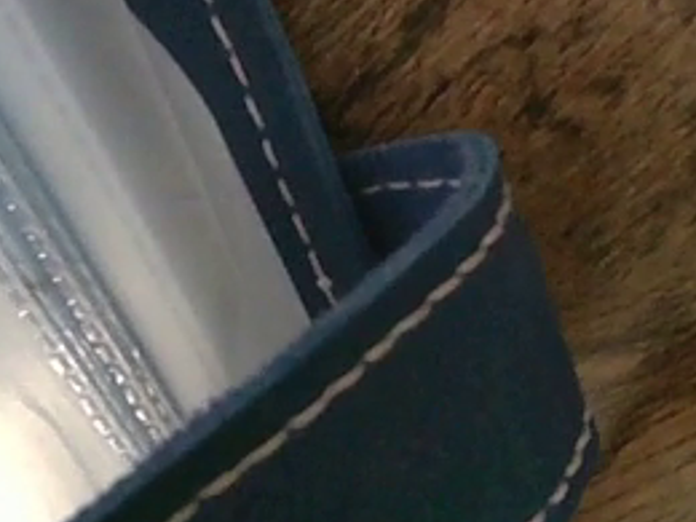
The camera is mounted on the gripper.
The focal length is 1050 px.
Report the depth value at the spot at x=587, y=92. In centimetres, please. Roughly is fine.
Roughly 7 centimetres.

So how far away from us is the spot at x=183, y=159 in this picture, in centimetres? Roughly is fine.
Roughly 8 centimetres.

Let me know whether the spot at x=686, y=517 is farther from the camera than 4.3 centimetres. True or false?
True.

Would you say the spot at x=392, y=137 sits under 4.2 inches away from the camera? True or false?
True.

